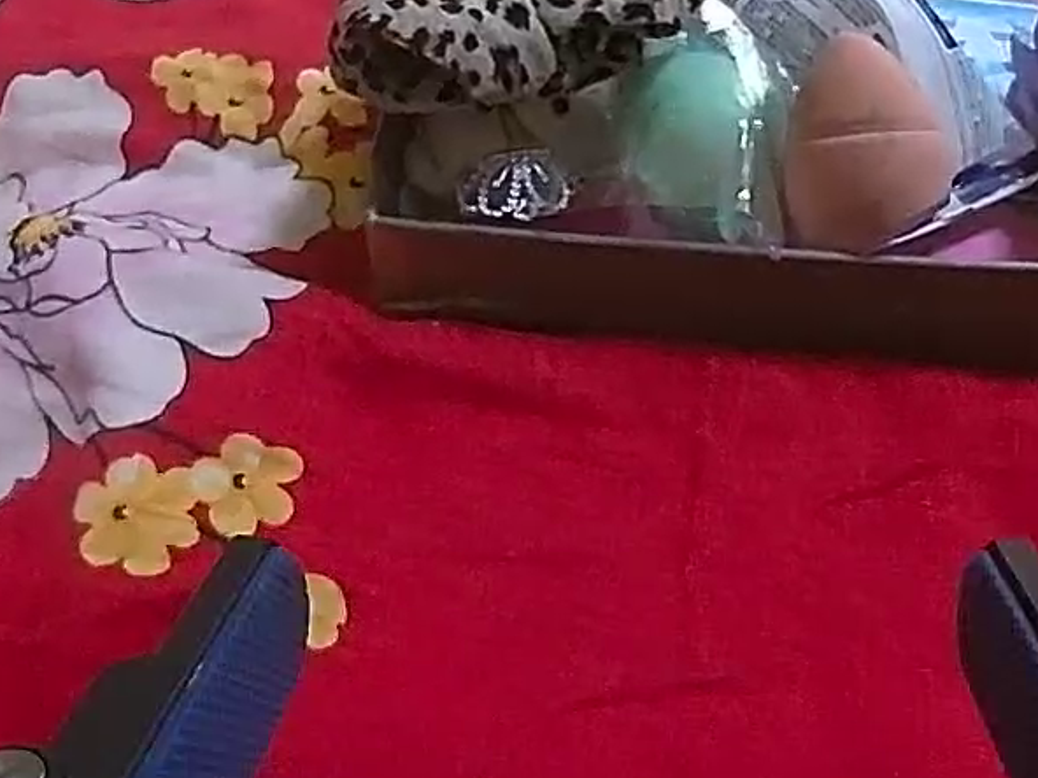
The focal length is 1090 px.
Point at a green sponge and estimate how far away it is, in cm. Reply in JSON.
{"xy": [689, 135], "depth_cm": 24.2}
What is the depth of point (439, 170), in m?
0.271
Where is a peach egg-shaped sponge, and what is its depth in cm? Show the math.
Location: (870, 141)
Edge pixels: (861, 252), (882, 47)
Size in the image = sqrt((882 - 861)^2 + (252 - 47)^2) = 206 px
True size: about 4.7 cm
Depth = focal length * true size / size in the image = 1090 * 4.7 / 206 = 24.9 cm
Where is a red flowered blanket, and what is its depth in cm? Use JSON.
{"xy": [590, 749], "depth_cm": 19.1}
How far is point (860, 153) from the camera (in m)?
0.236
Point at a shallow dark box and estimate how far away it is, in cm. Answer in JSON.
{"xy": [888, 293], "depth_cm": 24.5}
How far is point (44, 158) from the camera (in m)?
0.298
